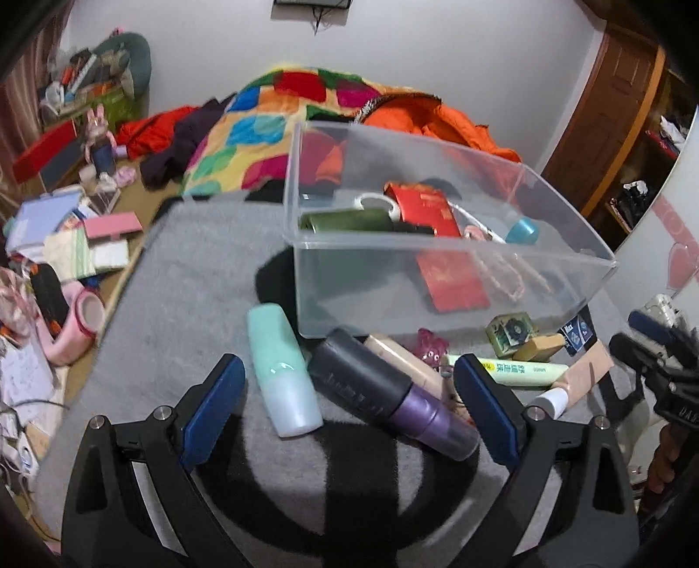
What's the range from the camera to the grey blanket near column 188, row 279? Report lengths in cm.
15.4
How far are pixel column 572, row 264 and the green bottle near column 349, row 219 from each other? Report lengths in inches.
5.8
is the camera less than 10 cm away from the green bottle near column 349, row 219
No
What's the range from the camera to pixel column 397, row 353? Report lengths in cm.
13.0
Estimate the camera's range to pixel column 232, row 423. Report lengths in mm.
104
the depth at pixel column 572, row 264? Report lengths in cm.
12.7
